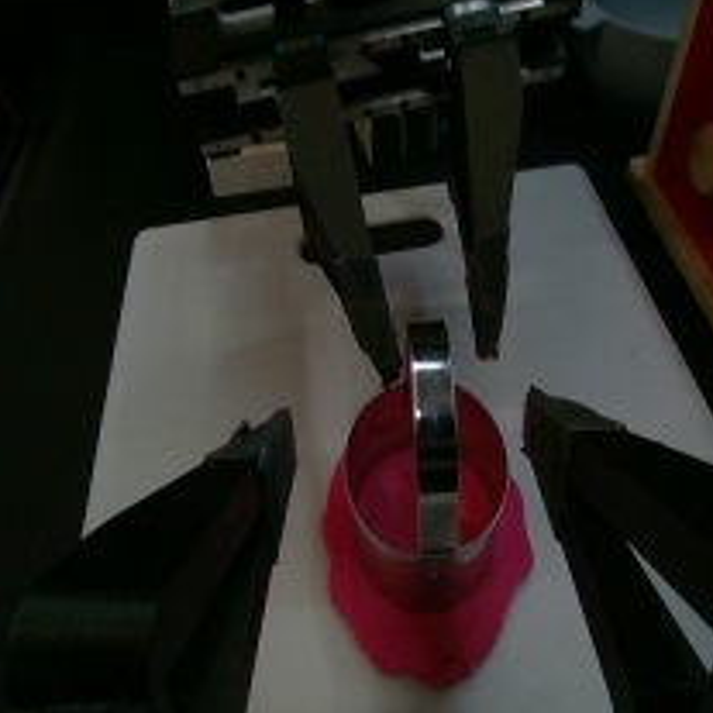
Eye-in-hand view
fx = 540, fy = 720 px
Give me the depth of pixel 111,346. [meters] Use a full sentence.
From where the picture was taken, pixel 111,346 is about 0.289 m away.

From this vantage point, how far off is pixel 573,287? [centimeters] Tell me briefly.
Pixel 573,287 appears at a camera distance of 28.9 cm.

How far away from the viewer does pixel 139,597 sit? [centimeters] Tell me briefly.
Pixel 139,597 is at a depth of 7.4 cm.

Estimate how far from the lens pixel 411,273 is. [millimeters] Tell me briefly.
Along the camera's viewing axis, pixel 411,273 is 302 mm out.

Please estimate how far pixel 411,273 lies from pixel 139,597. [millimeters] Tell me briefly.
Pixel 411,273 and pixel 139,597 sit about 244 mm from each other.

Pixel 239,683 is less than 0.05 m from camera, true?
No.

